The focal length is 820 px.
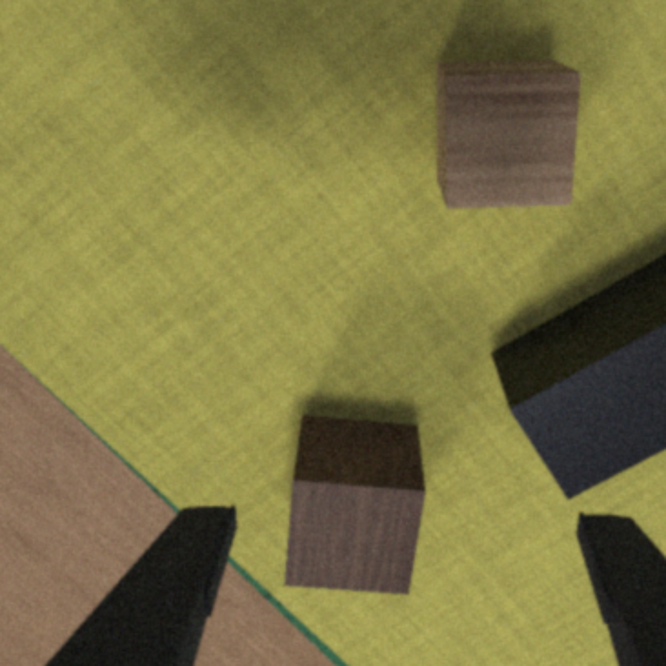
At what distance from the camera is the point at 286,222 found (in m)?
0.26

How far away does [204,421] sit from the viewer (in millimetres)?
287

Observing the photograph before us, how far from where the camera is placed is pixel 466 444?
11.31 inches

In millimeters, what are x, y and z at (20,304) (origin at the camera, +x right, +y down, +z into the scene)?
(-99, -9, 272)

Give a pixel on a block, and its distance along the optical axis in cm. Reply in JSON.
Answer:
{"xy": [506, 133], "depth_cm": 21.1}

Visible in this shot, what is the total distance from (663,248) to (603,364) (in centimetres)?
5.3

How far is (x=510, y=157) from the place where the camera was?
213mm

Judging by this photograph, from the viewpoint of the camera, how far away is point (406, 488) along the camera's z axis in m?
0.25

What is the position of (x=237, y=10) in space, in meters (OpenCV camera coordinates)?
(-0.026, -0.090, 0.234)

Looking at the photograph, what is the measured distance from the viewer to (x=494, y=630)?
0.32 metres

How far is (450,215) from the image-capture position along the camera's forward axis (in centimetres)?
25.5

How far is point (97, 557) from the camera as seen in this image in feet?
4.63
